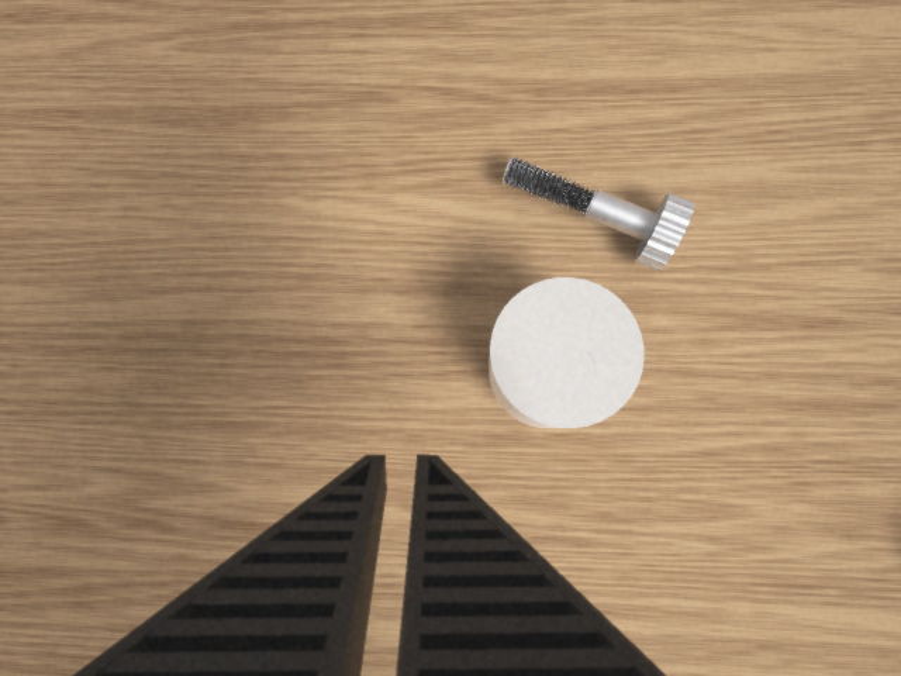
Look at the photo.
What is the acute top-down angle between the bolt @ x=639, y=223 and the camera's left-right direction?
25 degrees
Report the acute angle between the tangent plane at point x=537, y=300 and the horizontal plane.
0 degrees
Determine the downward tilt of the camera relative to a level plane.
80 degrees
